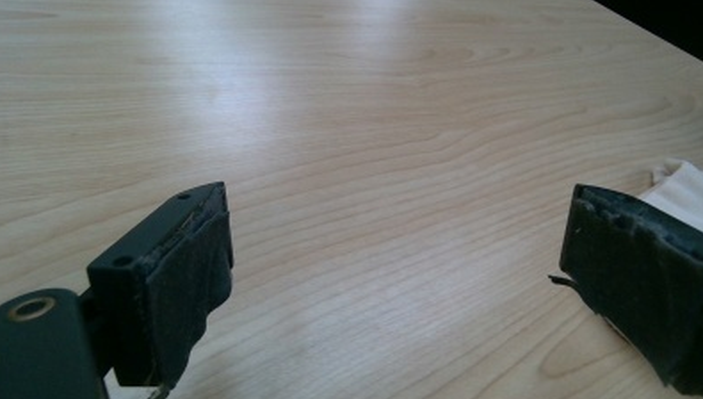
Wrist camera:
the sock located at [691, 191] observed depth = 234 mm
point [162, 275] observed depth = 67 mm
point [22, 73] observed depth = 184 mm
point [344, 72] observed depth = 255 mm
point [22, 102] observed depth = 172 mm
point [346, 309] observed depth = 141 mm
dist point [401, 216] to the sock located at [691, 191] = 196 mm
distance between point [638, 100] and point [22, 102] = 447 mm
